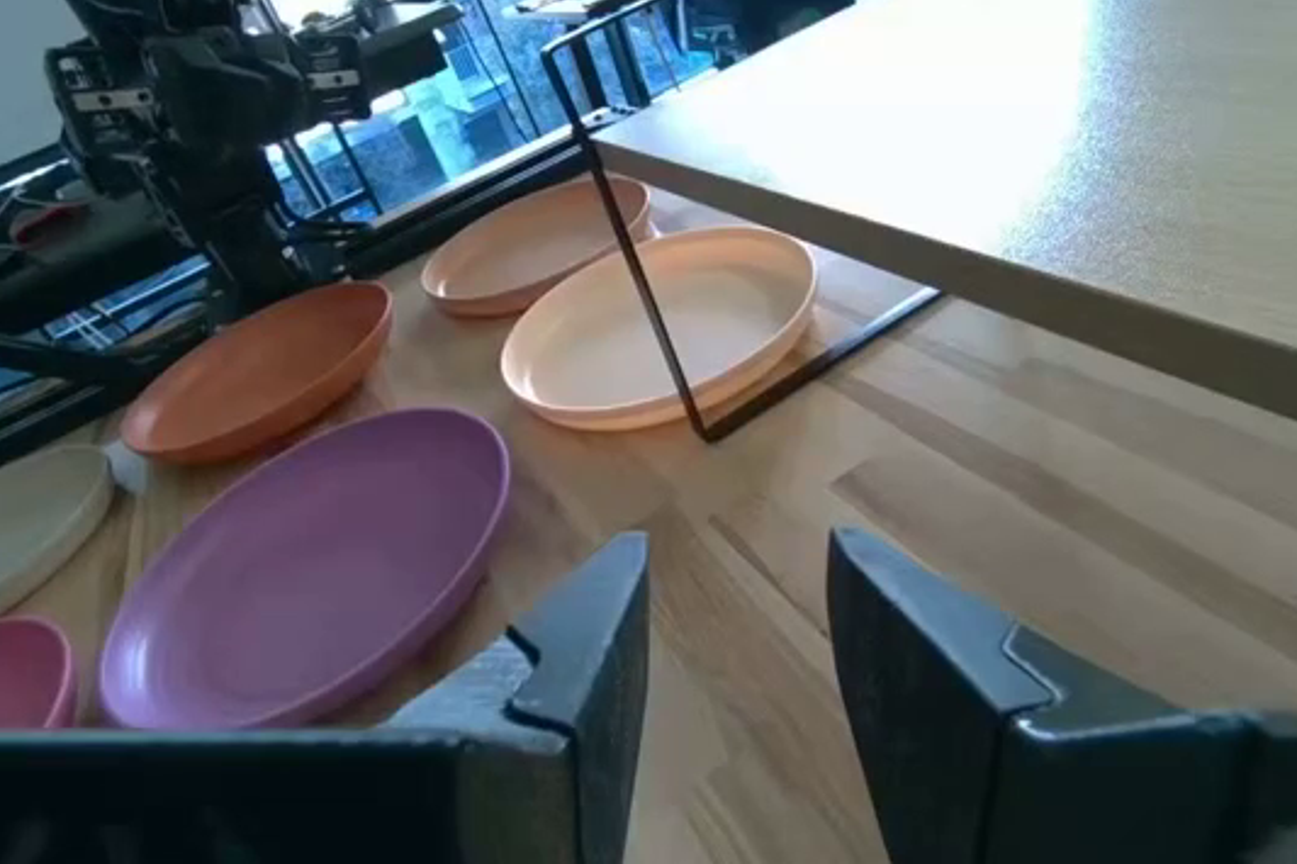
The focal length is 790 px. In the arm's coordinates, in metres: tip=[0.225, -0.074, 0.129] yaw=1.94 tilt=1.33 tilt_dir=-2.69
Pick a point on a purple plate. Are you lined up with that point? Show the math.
Purple plate: pixel (317, 573)
Spot straight below the gripper: below the image
Offset right in the image ~ -0.234 m
Offset up in the image ~ 0.193 m
Image right, in the arm's axes = (cos(yaw), sin(yaw)) = (cos(1.94), sin(1.94)) = (-0.361, 0.933)
Image up, in the arm's axes = (-sin(yaw), cos(yaw)) = (-0.933, -0.361)
Move = offset right * image right + offset up * image up = -0.234 * (-0.361, 0.933) + 0.193 * (-0.933, -0.361) = (-0.096, -0.288) m
Goal = tip + move = (0.225, -0.074) + (-0.096, -0.288) = (0.129, -0.362) m
Distance to move = sqrt((-0.096)**2 + (-0.288)**2) = 0.304 m
Lined up (within 0.02 m)? 0.304 >= 0.02, so no
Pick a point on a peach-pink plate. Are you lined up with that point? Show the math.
Peach-pink plate: pixel (733, 276)
Spot straight below the gripper: below the image
Offset right in the image ~ -0.010 m
Offset up in the image ~ 0.387 m
Image right, in the arm's axes = (cos(yaw), sin(yaw)) = (cos(1.94), sin(1.94)) = (-0.361, 0.933)
Image up, in the arm's axes = (-sin(yaw), cos(yaw)) = (-0.933, -0.361)
Move = offset right * image right + offset up * image up = -0.010 * (-0.361, 0.933) + 0.387 * (-0.933, -0.361) = (-0.357, -0.149) m
Goal = tip + move = (0.225, -0.074) + (-0.357, -0.149) = (-0.132, -0.223) m
Distance to move = sqrt((-0.357)**2 + (-0.149)**2) = 0.387 m
Lined up (within 0.02 m)? 0.387 >= 0.02, so no
